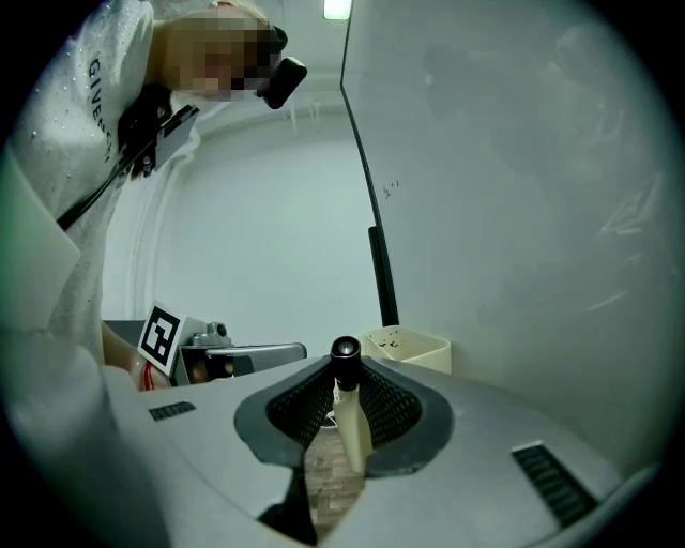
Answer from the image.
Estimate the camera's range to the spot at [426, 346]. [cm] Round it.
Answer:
16 cm
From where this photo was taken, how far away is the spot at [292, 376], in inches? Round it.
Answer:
3 in
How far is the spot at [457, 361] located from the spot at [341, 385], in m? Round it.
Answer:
0.10 m
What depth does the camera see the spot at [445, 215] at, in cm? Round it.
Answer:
12 cm
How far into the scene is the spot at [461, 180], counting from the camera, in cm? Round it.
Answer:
10 cm
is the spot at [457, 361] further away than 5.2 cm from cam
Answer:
yes
